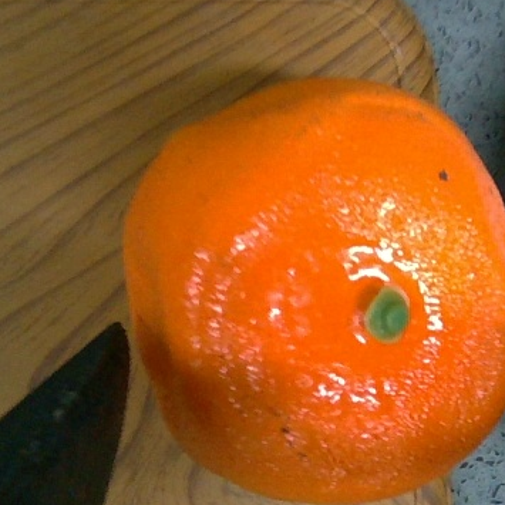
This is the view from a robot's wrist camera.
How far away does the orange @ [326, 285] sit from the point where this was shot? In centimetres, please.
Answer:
7.9
